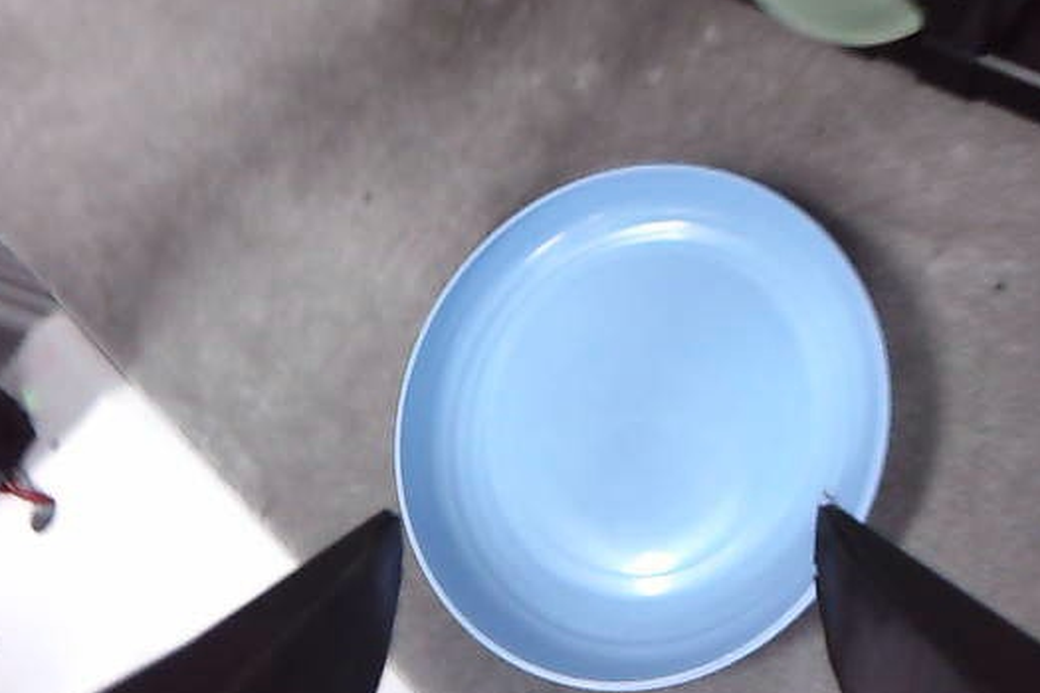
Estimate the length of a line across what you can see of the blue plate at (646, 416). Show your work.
Physical size ≈ 19.8 cm
Opposite edges: (500, 656), (781, 197)
Apparent size = √((781 - 500)² + (656 - 197)²) = 538 px
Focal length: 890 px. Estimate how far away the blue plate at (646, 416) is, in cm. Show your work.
Distance from the camera = focal length · physical size / apparent size = 890 · 19.8 / 538 = 32.8 cm
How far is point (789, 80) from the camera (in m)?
0.378
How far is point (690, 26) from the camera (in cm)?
40.6
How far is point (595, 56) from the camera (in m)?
0.424
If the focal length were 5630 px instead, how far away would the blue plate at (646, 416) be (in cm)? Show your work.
Distance from the camera = focal length · physical size / apparent size = 5630 · 19.8 / 538 = 207.2 cm
